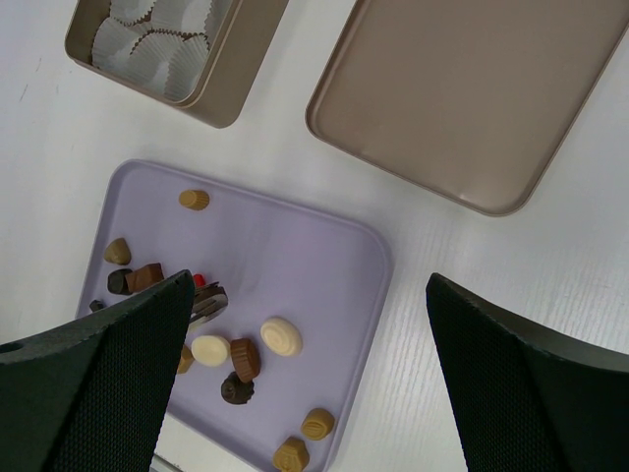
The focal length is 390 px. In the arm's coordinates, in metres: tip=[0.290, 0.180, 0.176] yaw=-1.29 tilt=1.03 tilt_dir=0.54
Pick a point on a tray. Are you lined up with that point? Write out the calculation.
Tray: pixel (311, 267)
Where the gripper would land if lowered straight down: (394, 280)
Offset right in the picture ≈ -0.069 m
Offset up in the picture ≈ 0.010 m
Picture right, in the arm's axes = (cos(yaw), sin(yaw)) = (cos(-1.29), sin(-1.29)) = (0.277, -0.961)
Picture up, in the arm's axes = (-sin(yaw), cos(yaw)) = (0.961, 0.277)
Move = offset right × picture right + offset up × picture up = -0.069 × (0.277, -0.961) + 0.010 × (0.961, 0.277) = (-0.010, 0.069) m
Goal = tip + move = (0.290, 0.180) + (-0.010, 0.069) = (0.280, 0.249) m
Length of the move = √((-0.010)² + 0.069²) = 0.070 m
Lined up (within 0.02 m)? 0.070 ≥ 0.02, so no
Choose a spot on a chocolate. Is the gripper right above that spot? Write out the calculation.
Chocolate: pixel (237, 392)
Where the gripper would land if lowered straight down: (394, 280)
Offset right in the picture ≈ -0.131 m
Offset up in the picture ≈ -0.097 m
Picture right, in the arm's axes = (cos(yaw), sin(yaw)) = (cos(-1.29), sin(-1.29)) = (0.277, -0.961)
Picture up, in the arm's axes = (-sin(yaw), cos(yaw)) = (0.961, 0.277)
Move = offset right × picture right + offset up × picture up = -0.131 × (0.277, -0.961) + (-0.097) × (0.961, 0.277) = (-0.130, 0.099) m
Goal = tip + move = (0.290, 0.180) + (-0.130, 0.099) = (0.160, 0.279) m
Length of the move = √((-0.130)² + 0.099²) = 0.163 m
Lined up (within 0.02 m)? 0.163 ≥ 0.02, so no
